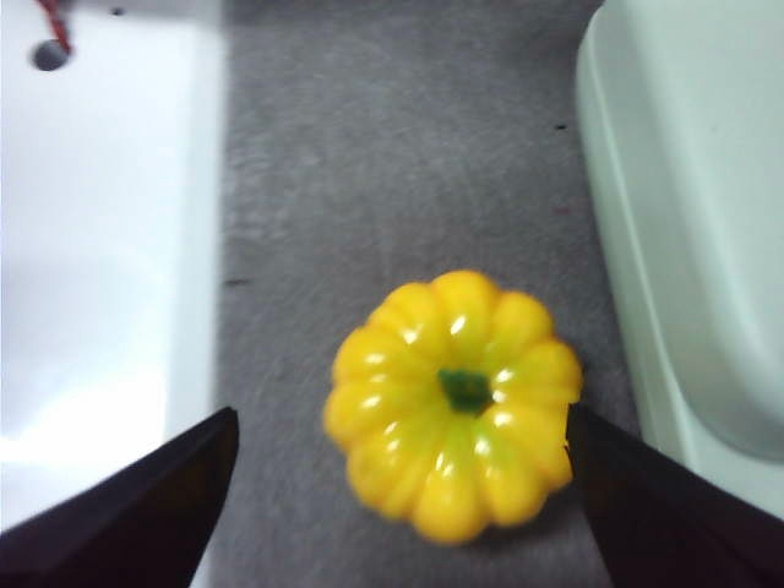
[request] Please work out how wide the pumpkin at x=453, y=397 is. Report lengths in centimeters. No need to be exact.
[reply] 7 centimeters
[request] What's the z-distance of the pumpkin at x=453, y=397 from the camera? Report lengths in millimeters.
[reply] 156 millimeters
